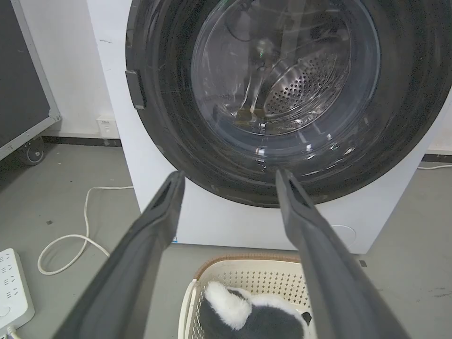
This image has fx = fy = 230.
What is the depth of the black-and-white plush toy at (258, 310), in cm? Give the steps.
Real size ~ 18.0 cm
Endpoints: (200, 310), (296, 310)
Size in the image = 296 - 200 = 96 px
Depth = focal length * real size / size in the image = 230 * 18.0 / 96 = 43.1 cm
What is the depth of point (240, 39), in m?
0.370
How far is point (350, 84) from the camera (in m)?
0.407
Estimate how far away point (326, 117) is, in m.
0.449
